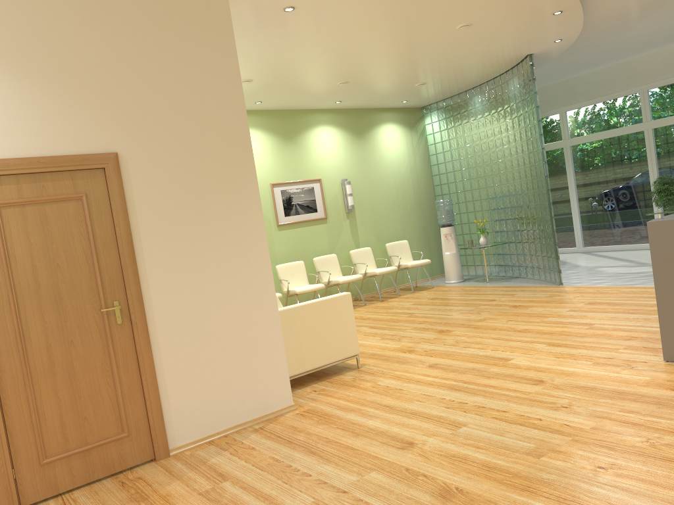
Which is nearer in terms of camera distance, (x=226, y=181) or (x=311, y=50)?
(x=226, y=181)

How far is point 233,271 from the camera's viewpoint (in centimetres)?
440

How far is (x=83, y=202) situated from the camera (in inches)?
150

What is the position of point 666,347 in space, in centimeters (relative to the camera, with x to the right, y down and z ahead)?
(249, 72, 442)

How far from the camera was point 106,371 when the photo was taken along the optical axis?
12.6 feet

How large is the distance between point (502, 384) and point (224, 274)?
2.29 m

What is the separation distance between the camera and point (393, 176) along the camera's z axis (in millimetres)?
10888

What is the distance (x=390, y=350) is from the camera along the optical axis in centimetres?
613

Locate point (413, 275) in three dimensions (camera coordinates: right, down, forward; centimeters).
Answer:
(144, 43, 1106)

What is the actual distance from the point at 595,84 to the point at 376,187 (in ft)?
15.4

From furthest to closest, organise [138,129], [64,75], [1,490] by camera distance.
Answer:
1. [138,129]
2. [64,75]
3. [1,490]

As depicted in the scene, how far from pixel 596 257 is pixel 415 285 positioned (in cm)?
345

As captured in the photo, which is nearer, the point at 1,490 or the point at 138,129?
the point at 1,490

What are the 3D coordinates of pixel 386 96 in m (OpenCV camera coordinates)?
(0.82, -2.61, 9.80)

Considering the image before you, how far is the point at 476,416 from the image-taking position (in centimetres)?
392

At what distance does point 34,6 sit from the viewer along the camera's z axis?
12.1ft

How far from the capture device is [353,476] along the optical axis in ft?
10.8

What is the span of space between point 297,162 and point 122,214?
5.91 m

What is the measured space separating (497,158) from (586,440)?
722 centimetres

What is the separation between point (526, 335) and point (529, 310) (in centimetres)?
127

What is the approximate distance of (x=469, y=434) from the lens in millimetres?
3633

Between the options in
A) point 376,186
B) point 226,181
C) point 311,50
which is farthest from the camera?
point 376,186

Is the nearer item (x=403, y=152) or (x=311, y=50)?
(x=311, y=50)
